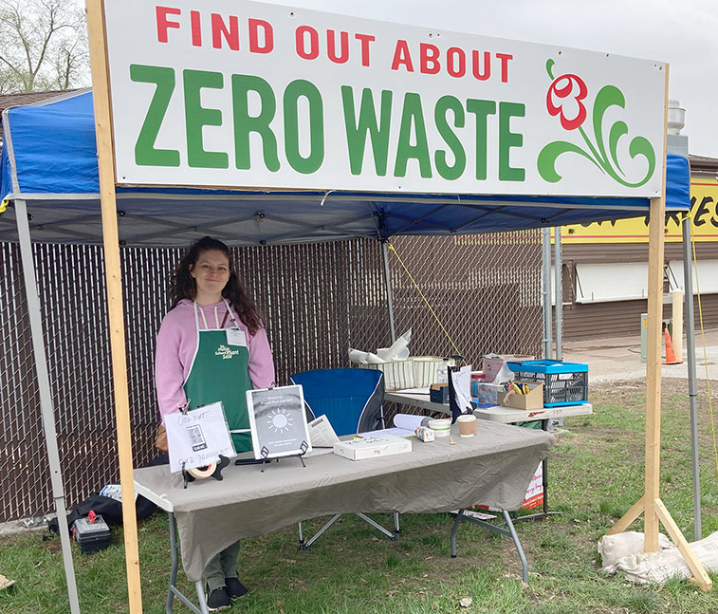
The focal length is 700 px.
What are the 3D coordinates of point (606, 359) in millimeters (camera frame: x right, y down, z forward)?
(4364, 920, 12275)

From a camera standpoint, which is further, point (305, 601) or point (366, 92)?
point (305, 601)

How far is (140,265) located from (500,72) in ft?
10.7

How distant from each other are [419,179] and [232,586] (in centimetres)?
216

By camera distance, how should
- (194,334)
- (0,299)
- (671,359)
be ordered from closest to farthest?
(194,334), (0,299), (671,359)

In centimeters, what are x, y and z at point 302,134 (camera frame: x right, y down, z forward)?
(-21, -63, 256)

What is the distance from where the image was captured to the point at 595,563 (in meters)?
3.70

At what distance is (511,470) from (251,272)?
9.49ft

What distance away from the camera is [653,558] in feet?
11.5

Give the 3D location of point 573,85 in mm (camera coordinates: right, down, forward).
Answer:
(959, -988, 3119)

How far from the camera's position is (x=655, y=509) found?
11.5ft

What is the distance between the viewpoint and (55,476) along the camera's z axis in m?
2.48

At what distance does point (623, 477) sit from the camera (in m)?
5.33

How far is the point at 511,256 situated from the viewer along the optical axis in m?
7.31

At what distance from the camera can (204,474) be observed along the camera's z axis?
2681mm

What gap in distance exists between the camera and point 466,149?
2878 millimetres

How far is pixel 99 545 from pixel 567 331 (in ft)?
38.8

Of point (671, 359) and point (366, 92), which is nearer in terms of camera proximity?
point (366, 92)

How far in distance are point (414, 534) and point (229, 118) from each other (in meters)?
2.86

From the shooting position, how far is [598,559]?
3719mm

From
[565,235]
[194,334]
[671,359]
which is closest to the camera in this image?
[194,334]

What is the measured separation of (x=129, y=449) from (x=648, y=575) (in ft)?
8.45

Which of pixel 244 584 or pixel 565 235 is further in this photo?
pixel 565 235
